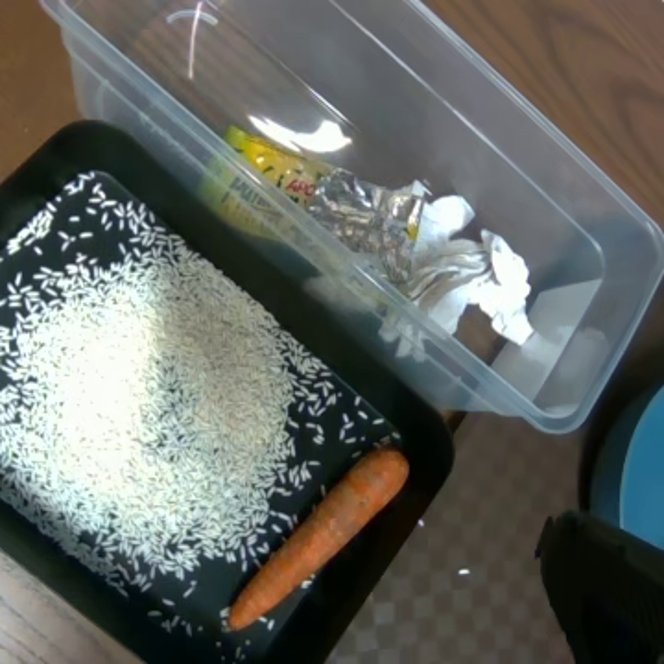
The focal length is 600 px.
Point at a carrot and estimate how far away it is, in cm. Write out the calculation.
Location: (367, 487)
Opposite edges: (229, 626), (401, 454)
Size in the image = √((401 - 229)² + (626 - 454)²) = 243 px
Physical size ≈ 12.8 cm
Depth = focal length × physical size / size in the image = 600 × 12.8 / 243 = 31.6 cm
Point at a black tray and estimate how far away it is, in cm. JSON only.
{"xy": [89, 148], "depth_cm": 32.2}
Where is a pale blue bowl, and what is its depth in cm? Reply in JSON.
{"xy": [659, 467], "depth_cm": 39.6}
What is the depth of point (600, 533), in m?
0.083
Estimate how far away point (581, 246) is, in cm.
34.2
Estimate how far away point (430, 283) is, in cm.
33.9
